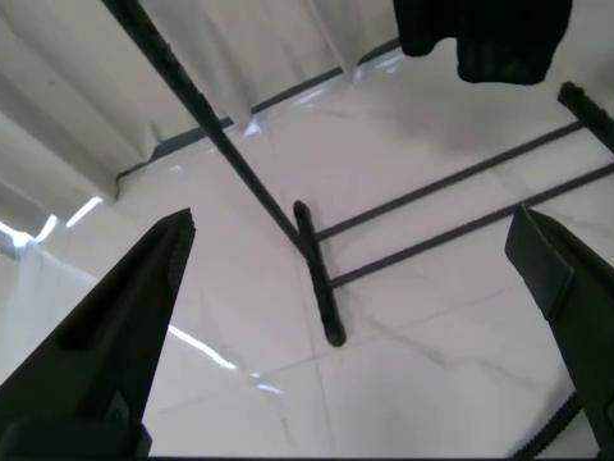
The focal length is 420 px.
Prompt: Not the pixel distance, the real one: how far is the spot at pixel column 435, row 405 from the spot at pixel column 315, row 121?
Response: About 89.3 cm.

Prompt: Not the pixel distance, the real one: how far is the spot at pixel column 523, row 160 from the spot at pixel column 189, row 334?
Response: About 89.2 cm.

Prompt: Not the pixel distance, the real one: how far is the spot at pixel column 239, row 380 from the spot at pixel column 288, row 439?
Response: About 17.2 cm.

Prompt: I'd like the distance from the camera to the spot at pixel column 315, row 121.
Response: About 130.4 cm.

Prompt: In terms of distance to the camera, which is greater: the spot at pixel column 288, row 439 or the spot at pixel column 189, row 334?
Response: The spot at pixel column 189, row 334.

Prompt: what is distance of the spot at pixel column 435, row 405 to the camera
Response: About 73.0 cm.

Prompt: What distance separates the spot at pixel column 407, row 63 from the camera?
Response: About 129.2 cm.

